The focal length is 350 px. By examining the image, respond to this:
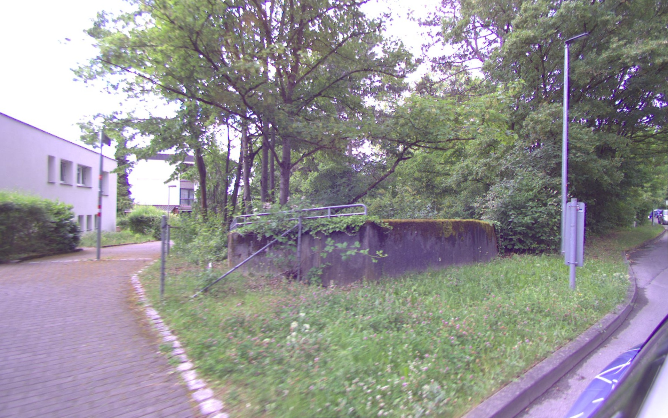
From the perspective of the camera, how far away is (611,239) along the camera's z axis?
44.1 feet

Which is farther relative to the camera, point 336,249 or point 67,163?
point 67,163

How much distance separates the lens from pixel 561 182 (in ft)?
33.3

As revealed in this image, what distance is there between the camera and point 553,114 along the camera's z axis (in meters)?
10.3

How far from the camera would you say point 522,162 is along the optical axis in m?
11.6

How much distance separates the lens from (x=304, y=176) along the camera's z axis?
25830 millimetres

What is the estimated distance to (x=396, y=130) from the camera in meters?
8.48

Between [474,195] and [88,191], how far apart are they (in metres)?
20.3

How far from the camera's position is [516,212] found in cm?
1035

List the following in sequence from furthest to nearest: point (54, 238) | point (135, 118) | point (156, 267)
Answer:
point (135, 118) → point (54, 238) → point (156, 267)

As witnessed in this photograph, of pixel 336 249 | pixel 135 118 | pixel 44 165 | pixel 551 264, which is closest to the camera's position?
pixel 336 249

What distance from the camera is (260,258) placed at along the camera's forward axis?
6611 millimetres

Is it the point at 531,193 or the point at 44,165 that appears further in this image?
the point at 44,165

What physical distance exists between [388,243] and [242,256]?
293 centimetres

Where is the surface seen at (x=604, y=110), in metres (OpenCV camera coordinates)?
(9.59, -3.17, 12.04)

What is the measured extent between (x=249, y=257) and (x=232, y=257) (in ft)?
1.26

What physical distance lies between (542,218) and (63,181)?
20.2 meters

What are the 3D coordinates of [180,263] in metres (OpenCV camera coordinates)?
(-3.26, 1.23, 7.52)

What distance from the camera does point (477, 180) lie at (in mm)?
16482

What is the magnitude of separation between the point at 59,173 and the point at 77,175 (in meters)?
1.90

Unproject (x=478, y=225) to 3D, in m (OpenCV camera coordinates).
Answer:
(3.55, 0.47, 8.23)

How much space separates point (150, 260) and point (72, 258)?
1721mm

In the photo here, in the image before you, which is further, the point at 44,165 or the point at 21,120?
the point at 44,165
